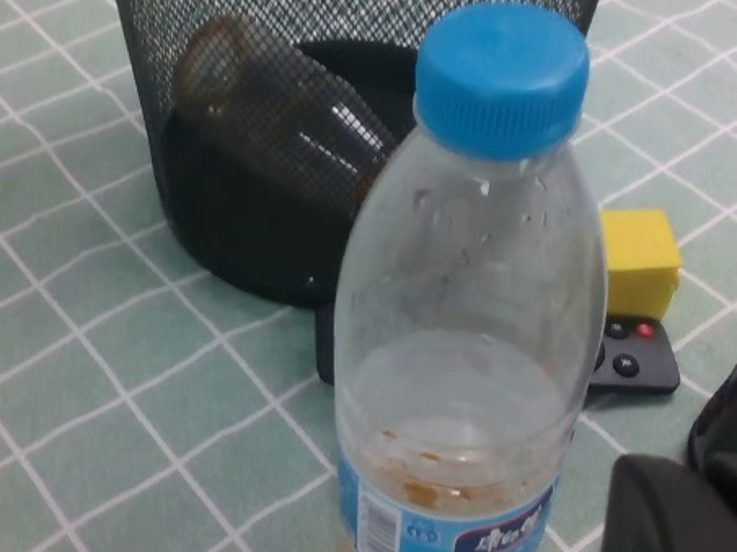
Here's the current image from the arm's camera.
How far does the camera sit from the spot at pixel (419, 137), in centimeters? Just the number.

19.7

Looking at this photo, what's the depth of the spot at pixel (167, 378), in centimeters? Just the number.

40.4

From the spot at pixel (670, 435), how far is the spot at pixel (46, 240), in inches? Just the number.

11.3

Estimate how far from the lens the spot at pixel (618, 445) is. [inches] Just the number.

15.3

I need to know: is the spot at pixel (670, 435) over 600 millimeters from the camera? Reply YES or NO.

NO

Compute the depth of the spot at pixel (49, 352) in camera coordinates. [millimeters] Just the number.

411

